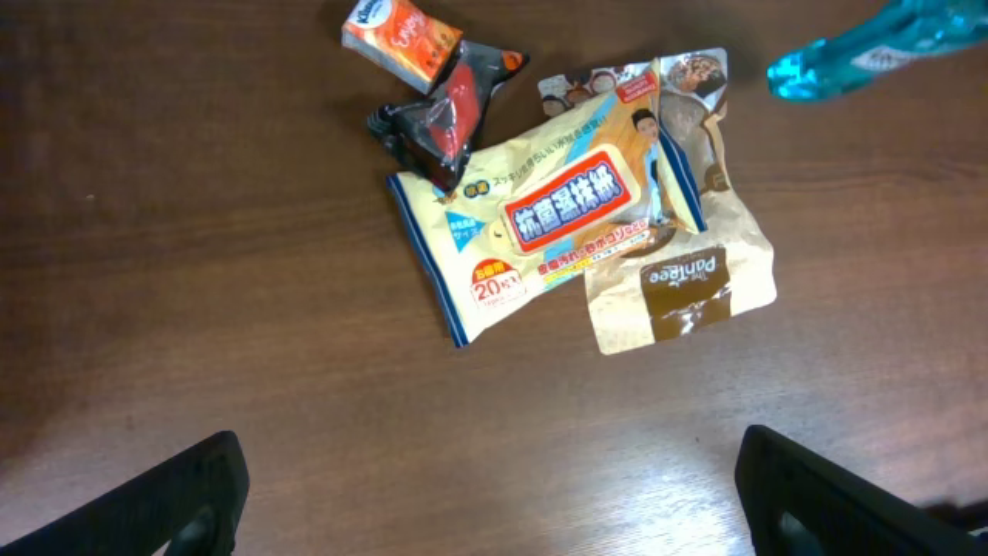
> How far does the blue mouthwash bottle seen at (920, 28) sit from the gripper fingertips, in cm?
39.1 cm
> Lateral shift needed to align the end effector with the packet seen at (406, 40), in cm?
Left: 6.3 cm
> Vertical offset of the packet seen at (406, 40) w.r.t. gripper axis, tool frame. Report lengths in cm.
Up: 6.8 cm
> gripper pushed 20 cm where it points... still short of the packet seen at (406, 40)?
Yes
